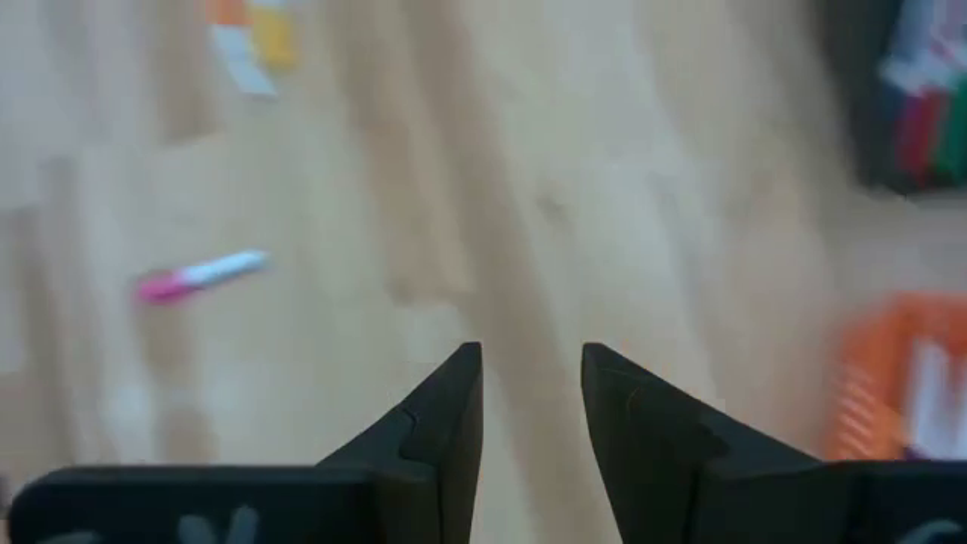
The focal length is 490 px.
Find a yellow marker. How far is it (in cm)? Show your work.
Pixel: (274, 40)
Edge pixels: (252, 37), (291, 31)
Span in the image = √((291 - 252)² + (37 - 31)²) = 39 px
True span ≈ 2.5 cm
Depth = focal length · true span / span in the image = 490 · 2.5 / 39 = 31.4 cm
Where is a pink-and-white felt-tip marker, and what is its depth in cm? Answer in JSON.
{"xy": [169, 286], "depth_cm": 31.2}
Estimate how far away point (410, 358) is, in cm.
27.8
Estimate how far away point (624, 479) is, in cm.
8.2
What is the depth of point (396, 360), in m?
0.280
